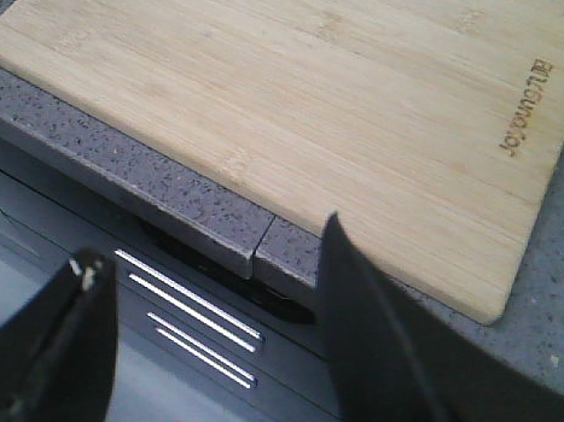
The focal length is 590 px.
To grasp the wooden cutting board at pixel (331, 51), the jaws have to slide right.
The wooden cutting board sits 35.6 cm from the camera.
